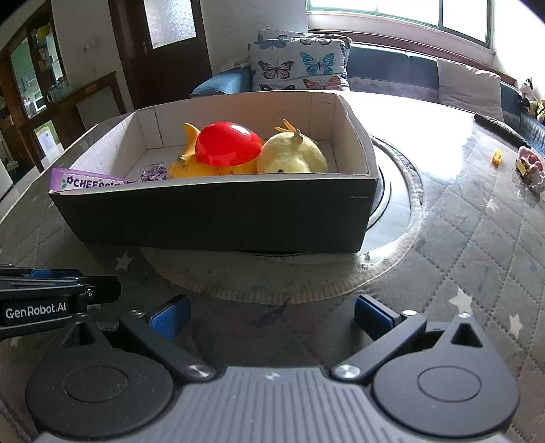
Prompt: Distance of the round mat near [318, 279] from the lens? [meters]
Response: 0.173 meters.

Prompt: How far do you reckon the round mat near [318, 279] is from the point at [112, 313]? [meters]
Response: 0.160 meters.

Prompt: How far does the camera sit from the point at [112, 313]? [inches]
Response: 6.4 inches.

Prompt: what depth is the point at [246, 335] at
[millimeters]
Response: 149 millimeters.

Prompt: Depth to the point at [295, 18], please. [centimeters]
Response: 131.0 centimeters.

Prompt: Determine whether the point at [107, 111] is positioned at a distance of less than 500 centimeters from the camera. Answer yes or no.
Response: Yes.

